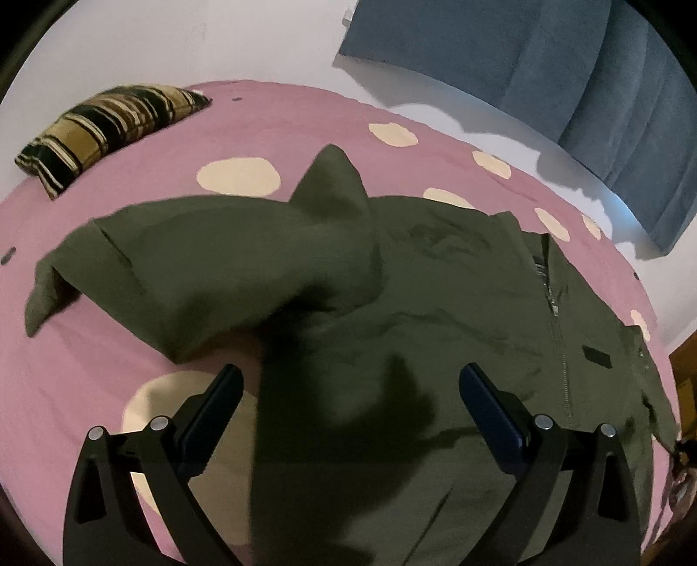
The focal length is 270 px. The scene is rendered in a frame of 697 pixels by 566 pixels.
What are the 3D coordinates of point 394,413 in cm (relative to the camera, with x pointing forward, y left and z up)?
(14.8, -2.6, -7.3)

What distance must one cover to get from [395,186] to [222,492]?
0.372 metres

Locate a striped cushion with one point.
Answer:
(104, 130)

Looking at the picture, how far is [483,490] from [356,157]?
41.7 cm

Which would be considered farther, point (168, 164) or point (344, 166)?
point (168, 164)

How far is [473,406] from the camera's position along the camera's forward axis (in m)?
0.090

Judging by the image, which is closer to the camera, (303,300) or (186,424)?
(186,424)

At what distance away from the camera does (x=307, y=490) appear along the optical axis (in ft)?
0.357

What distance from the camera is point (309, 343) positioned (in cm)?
16.3

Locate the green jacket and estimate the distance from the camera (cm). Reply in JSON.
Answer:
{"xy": [435, 283], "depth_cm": 22.1}

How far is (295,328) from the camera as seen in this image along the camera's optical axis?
0.166 m

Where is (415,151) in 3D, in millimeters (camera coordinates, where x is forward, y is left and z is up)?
(430, -117, 255)

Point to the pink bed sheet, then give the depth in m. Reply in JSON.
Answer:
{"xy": [283, 122], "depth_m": 0.396}

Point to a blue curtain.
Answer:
(544, 73)

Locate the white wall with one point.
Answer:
(174, 39)

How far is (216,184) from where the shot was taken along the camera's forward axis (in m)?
0.257

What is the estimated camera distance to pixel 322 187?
0.204 m

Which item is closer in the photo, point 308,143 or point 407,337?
point 407,337

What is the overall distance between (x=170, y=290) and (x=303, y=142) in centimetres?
31.1

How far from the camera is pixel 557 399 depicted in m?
0.180

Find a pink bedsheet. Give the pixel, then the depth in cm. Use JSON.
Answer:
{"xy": [304, 126], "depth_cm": 39.6}

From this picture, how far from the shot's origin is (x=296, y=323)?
16.7 cm

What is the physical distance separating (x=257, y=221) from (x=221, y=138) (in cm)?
23.9
